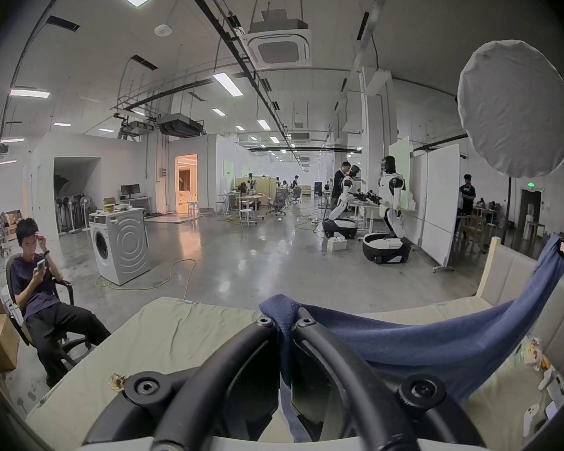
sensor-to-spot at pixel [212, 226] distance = 4.8 m
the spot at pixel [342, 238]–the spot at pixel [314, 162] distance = 4.4 m
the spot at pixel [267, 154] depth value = 6.9 m
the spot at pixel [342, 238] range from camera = 3.2 m
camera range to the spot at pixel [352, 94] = 5.3 m
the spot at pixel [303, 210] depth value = 6.6 m
